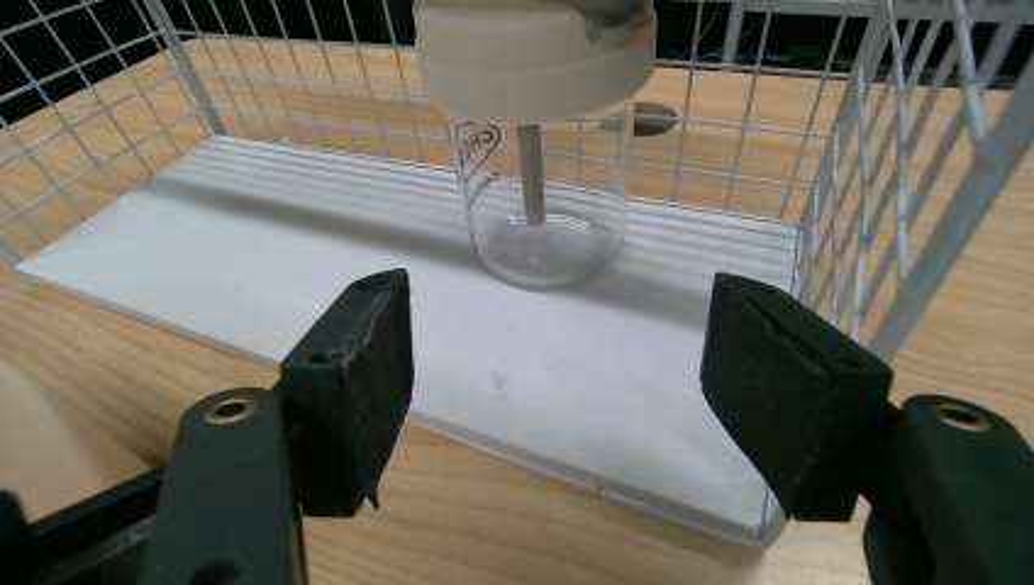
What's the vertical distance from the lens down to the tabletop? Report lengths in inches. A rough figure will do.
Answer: 7
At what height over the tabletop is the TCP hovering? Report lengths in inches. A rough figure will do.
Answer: 4
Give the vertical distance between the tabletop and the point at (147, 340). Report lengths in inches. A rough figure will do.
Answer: 0
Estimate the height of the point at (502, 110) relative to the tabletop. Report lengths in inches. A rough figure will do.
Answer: 4
